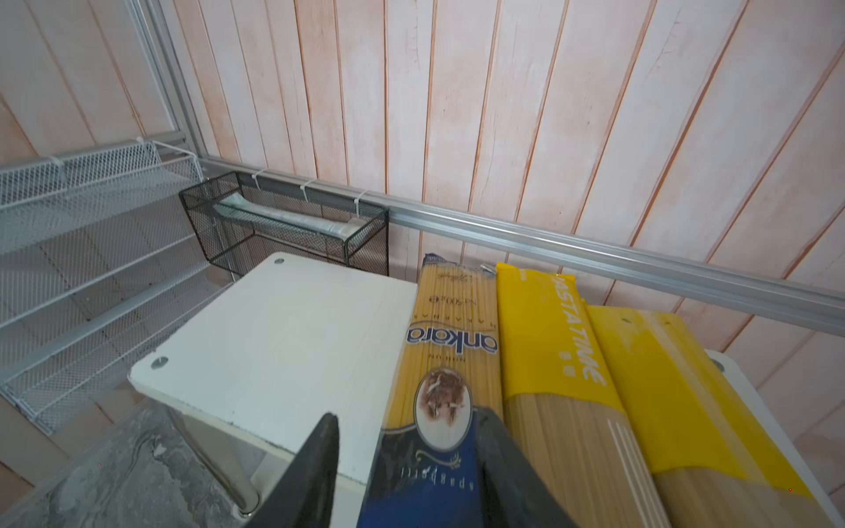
Range to the beige-and-navy bag at pixel (450, 346)?
Answer: approximately 0.242 meters
Is the beige-and-navy bag at pixel (450, 346) left or right of the gripper, and by how much?
Answer: right 0.042 meters
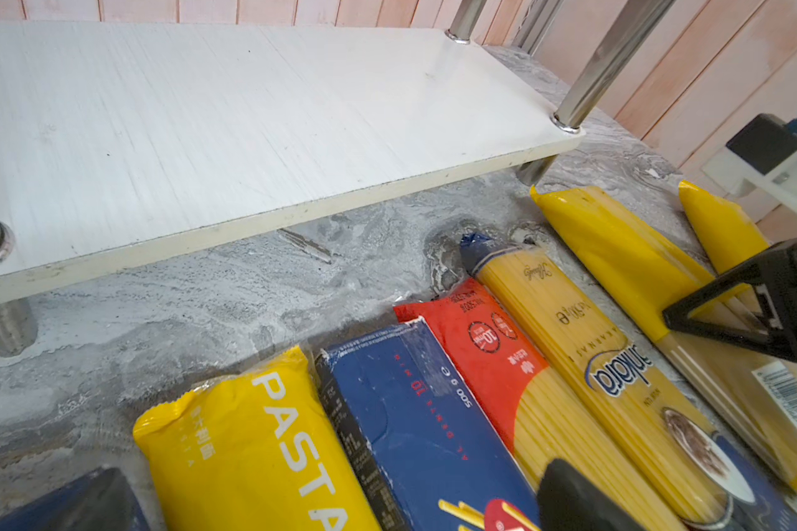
Range to the spaghetti box at pixel (402, 446)?
Answer: approximately 0.193 meters
Is the spaghetti box at pixel (402, 446) left or right of the gripper, and by how much?
Answer: right 0.032 meters
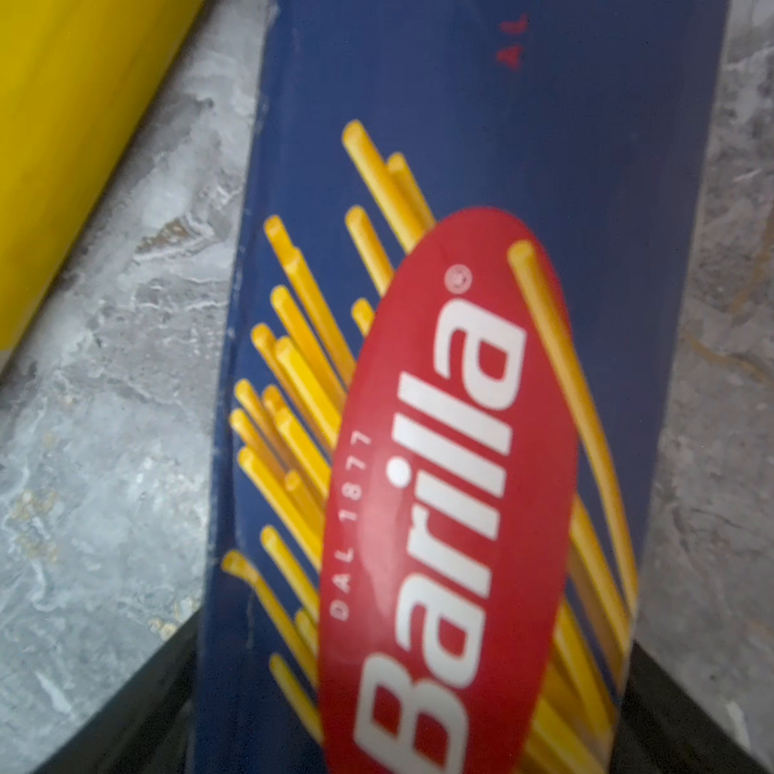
Range to the narrow dark blue spaghetti box at pixel (442, 134)?
Answer: approximately 0.061 meters
Is the narrow dark blue spaghetti box at pixel (442, 134) left or right of the gripper, and by how much?
Answer: right 0.008 meters
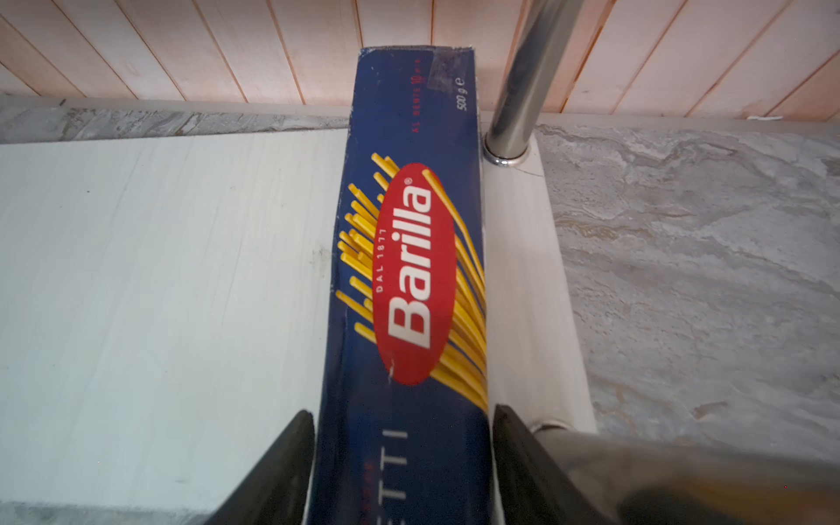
Range to the spaghetti box at pixel (409, 272)?
Answer: approximately 0.112 meters
Is the spaghetti box at pixel (409, 272) left or right of the gripper, and by how much?
Answer: right 0.005 meters
